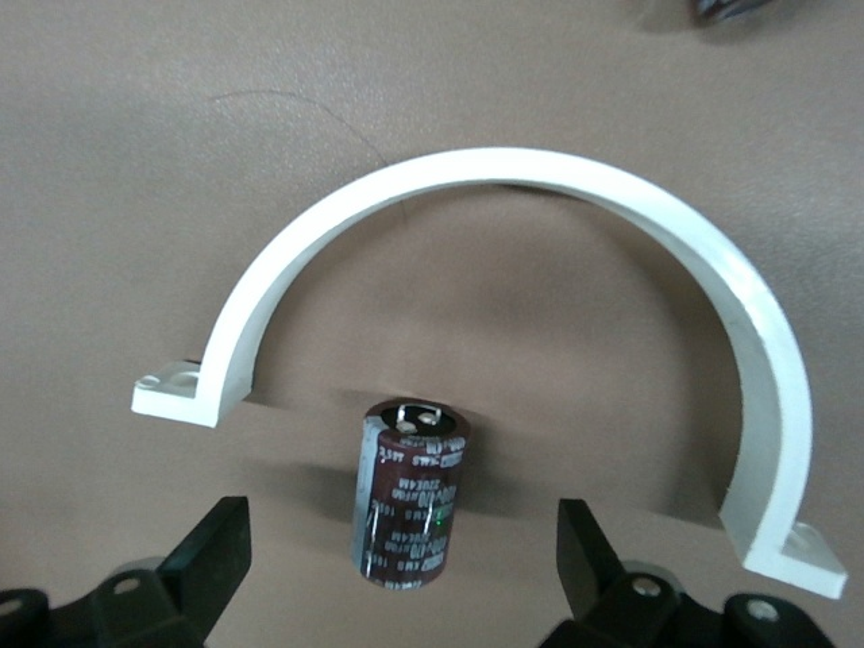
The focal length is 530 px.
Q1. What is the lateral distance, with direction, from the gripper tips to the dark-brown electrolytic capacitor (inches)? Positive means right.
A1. +0.1

